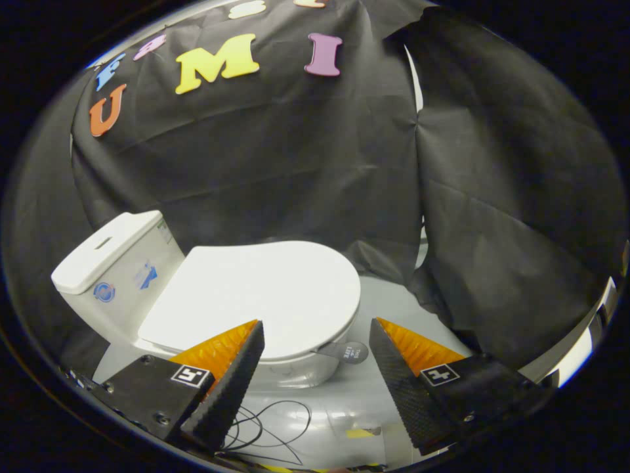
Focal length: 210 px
Find the depth of the toilet lid at pixel (251, 295).
(A) 597 mm
(B) 398 mm
B
Tell me which of the pale floor at pixel (379, 308) and the point at (184, 223) sits nearer to the lens.
(A) the point at (184, 223)
(B) the pale floor at pixel (379, 308)
B
What's the camera depth reading for the point at (409, 291)?
(A) 482 mm
(B) 264 mm
(C) 145 mm
(D) 877 mm
D
